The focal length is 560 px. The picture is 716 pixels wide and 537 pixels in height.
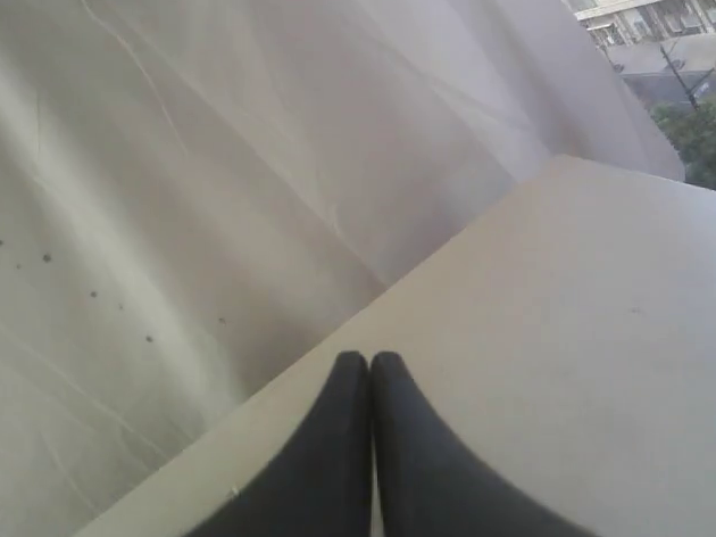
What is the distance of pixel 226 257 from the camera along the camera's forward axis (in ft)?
2.666

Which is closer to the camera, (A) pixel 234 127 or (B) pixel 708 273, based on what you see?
(B) pixel 708 273

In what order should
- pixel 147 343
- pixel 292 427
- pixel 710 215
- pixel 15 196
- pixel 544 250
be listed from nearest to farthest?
pixel 710 215 < pixel 544 250 < pixel 292 427 < pixel 15 196 < pixel 147 343

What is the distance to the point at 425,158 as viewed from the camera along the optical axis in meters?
0.803

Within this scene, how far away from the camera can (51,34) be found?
0.702 meters

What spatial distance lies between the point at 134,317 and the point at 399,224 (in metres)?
0.412

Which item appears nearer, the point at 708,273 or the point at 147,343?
the point at 708,273

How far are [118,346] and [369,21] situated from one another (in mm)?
590

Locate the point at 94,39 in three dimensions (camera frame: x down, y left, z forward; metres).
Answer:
(-0.292, 0.335, 0.709)

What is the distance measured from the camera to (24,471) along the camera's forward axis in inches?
35.86

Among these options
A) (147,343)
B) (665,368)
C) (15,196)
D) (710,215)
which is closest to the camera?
(665,368)

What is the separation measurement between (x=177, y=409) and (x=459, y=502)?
892 mm

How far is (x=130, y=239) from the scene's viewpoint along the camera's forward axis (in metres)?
0.789

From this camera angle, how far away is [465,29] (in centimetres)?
76.0

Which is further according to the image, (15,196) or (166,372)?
(166,372)

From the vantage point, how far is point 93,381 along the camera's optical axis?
86.1 cm

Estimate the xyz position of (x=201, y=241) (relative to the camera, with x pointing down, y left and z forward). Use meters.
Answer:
(-0.038, 0.223, 0.801)

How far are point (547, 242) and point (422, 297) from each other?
0.162 m

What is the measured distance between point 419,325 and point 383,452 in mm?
534

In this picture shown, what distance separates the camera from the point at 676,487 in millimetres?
299

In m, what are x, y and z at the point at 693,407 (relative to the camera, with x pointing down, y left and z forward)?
(0.080, -0.193, 0.328)

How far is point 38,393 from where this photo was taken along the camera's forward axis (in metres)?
0.862

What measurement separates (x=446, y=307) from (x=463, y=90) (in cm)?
34.5
